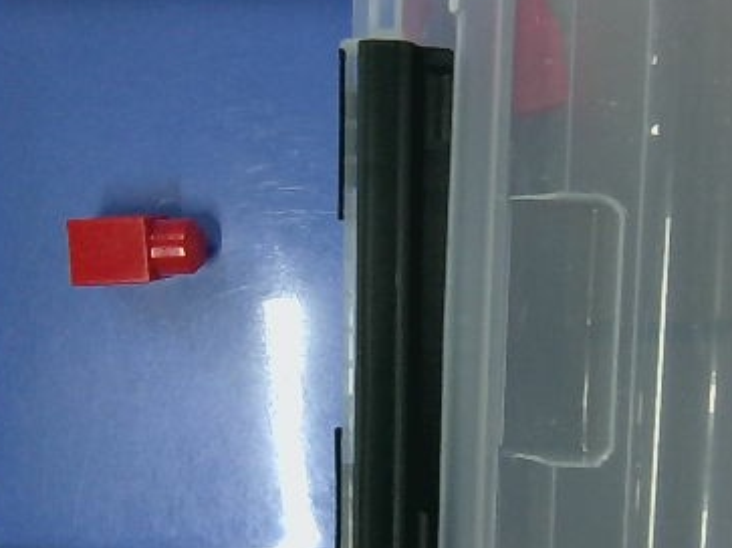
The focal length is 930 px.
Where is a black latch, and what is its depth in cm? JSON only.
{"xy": [404, 79], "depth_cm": 28.2}
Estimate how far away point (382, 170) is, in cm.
28.4
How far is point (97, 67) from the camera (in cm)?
45.2
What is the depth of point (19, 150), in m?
0.456
